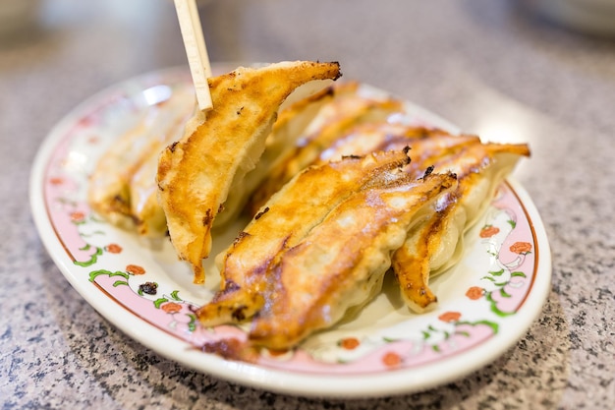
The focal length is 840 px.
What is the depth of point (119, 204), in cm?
41.1
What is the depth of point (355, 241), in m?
0.327
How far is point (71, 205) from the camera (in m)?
0.409
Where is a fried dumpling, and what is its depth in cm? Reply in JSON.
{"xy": [320, 249], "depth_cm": 32.7}
